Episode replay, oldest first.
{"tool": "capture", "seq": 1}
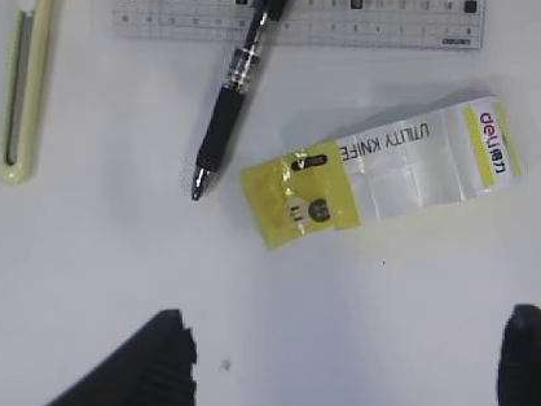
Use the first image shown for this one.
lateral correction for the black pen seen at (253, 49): left
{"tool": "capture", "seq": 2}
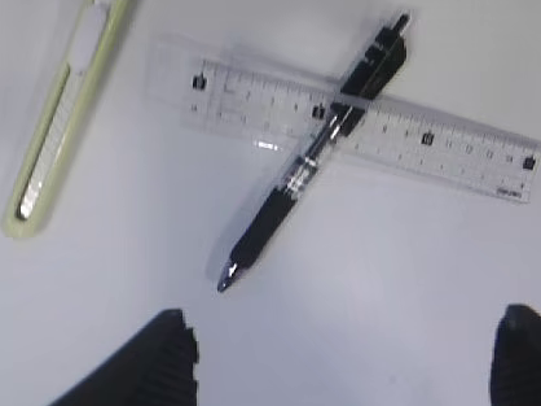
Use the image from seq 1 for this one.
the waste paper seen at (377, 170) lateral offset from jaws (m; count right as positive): 0.018
